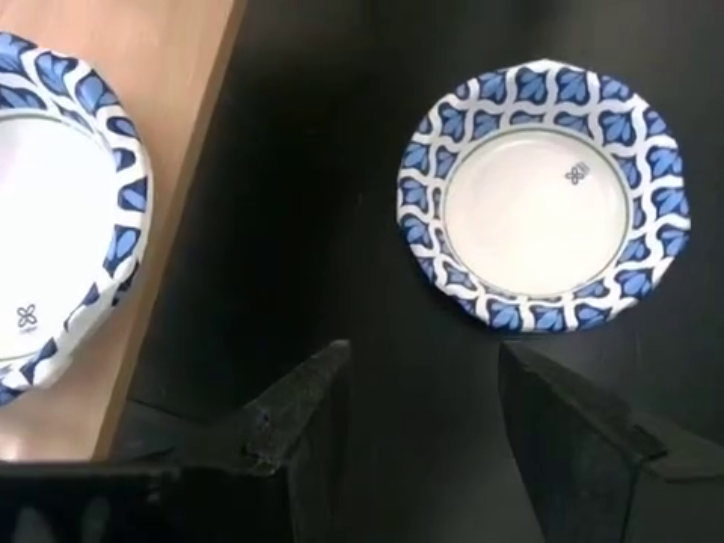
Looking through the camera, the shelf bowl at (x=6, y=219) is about 26.3 cm away.
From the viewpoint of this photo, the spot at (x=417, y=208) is 33.5 cm away.
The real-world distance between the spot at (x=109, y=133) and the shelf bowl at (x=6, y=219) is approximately 9.7 cm.
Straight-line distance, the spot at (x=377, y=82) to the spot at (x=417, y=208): 13.5 cm.
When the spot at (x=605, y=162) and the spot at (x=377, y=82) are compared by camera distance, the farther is the spot at (x=377, y=82).
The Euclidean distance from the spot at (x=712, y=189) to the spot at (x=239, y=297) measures 36.3 cm.
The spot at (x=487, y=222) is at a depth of 35.8 cm.
